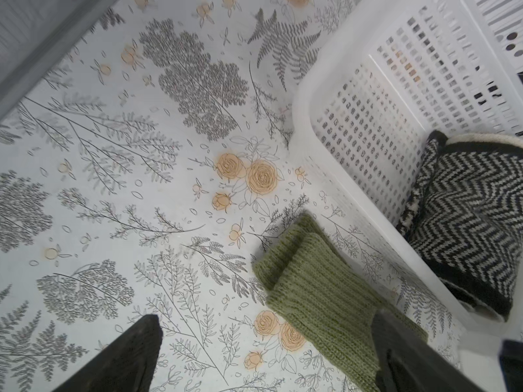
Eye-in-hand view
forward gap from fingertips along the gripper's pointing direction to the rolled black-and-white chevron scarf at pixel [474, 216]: 16 cm
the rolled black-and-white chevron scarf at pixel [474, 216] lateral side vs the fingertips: right
